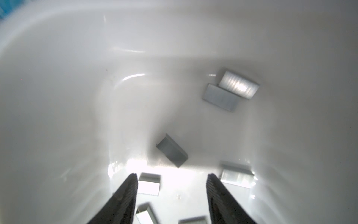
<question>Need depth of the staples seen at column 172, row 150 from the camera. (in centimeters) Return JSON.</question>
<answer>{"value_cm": 11.0}</answer>
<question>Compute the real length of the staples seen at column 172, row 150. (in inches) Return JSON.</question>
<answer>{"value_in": 1.1}</answer>
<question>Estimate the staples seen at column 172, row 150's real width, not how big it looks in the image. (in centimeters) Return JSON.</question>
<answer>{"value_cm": 1.5}</answer>
